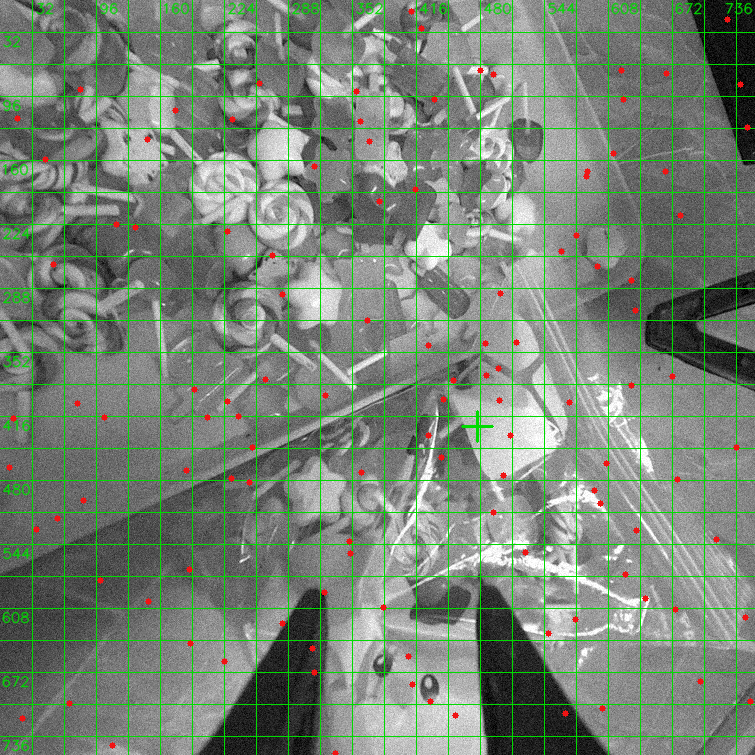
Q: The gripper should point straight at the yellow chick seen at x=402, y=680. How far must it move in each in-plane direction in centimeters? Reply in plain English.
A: Lining the jaws up with the yellow chick seen at x=402, y=680 requires a translation of 0.1 cm left and 4.5 cm down.
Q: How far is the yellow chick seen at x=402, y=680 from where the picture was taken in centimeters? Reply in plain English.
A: The photo places the yellow chick seen at x=402, y=680 at a depth of 12.5 cm.
